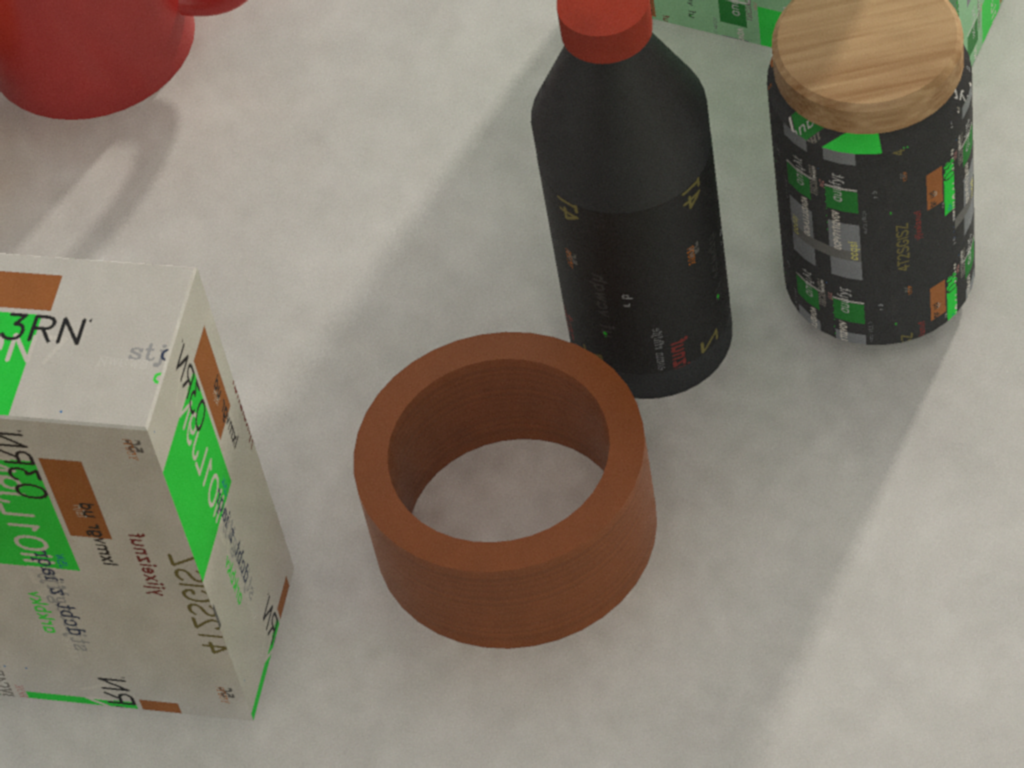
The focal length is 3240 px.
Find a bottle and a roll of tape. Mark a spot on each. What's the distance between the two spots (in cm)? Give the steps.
Bottle: at (633, 199), depth ~ 107.1 cm
Roll of tape: at (476, 414), depth ~ 114.2 cm
Difference in the image plane ~ 8.9 cm
Depth difference = 114.2 - 107.1 = 7.1 cm
Distance = sqrt(difference in the image plane**2 + depth difference**2) = sqrt(8.9**2 + 7.1**2) = 11.4 cm
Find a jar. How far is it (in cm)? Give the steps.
Location: (873, 165)
Opposite edges: (775, 173), (973, 170)
Size in pixels = sqrt((973 - 775)**2 + (173 - 170)**2) = 198 px
Actual size ~ 6.8 cm
Distance = focal length * actual size / size in pixels = 3240 * 6.8 / 198 = 111.3 cm
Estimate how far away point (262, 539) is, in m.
1.09
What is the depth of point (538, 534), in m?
1.07
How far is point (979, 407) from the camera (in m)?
1.14
